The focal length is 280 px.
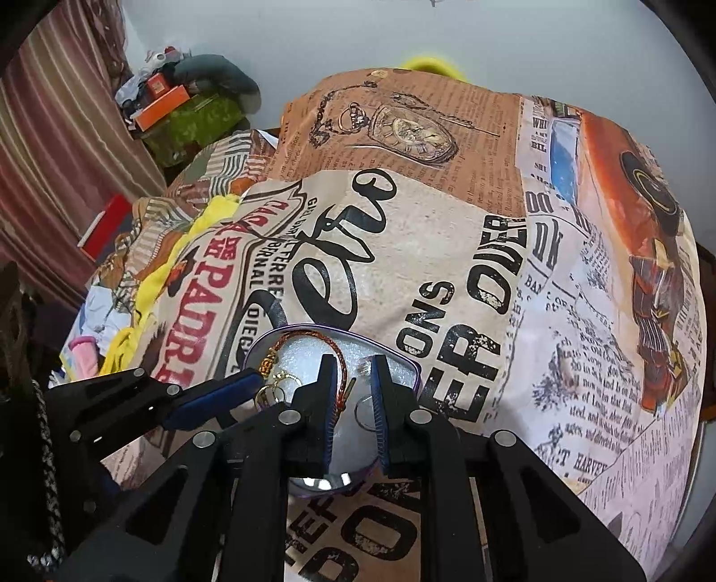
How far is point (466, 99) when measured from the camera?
375mm

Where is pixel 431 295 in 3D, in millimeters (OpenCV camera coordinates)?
(53, 0, 173)

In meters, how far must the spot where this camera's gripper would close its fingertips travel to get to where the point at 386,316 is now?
0.06

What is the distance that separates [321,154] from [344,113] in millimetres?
97

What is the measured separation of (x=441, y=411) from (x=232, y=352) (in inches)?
6.06

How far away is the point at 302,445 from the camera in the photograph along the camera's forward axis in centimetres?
7.0

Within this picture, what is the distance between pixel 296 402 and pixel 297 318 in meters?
0.11

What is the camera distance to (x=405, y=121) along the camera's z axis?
336 mm

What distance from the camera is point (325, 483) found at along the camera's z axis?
12.3 centimetres

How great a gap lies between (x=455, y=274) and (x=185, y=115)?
57.02 inches

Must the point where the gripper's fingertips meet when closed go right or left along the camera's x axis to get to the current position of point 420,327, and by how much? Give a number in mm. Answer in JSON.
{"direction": "right", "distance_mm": 45}

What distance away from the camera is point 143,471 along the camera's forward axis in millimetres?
133

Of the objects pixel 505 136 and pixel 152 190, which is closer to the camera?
pixel 505 136

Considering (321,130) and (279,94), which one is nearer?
(321,130)

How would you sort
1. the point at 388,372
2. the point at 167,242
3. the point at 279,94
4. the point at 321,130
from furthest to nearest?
1. the point at 279,94
2. the point at 167,242
3. the point at 321,130
4. the point at 388,372

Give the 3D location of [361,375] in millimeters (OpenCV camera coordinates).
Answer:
(7, 45, 153)

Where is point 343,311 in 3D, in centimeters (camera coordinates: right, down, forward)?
(-0.4, 1.0, 18.9)

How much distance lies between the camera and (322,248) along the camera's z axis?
214mm

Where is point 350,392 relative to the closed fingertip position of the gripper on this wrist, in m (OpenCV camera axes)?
(0.000, 0.017, 0.020)

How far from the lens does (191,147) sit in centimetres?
87.0

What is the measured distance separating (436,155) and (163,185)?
5.560 ft

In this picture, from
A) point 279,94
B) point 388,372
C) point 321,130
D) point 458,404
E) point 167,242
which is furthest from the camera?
point 279,94

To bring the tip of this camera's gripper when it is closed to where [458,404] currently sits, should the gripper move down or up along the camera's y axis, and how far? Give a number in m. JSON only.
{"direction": "down", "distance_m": 0.033}

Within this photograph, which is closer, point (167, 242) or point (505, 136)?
point (505, 136)

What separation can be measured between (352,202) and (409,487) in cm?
23.5

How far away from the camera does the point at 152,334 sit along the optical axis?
0.703 feet

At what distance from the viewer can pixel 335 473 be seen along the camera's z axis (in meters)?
0.13
